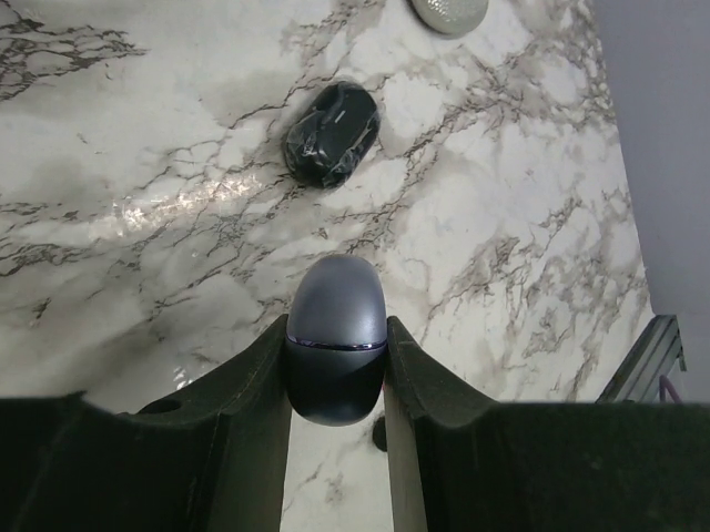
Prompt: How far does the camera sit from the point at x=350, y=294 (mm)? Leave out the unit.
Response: 115

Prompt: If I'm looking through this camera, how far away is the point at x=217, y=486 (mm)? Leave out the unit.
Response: 65

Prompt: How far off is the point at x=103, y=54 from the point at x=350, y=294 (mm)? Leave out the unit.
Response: 150

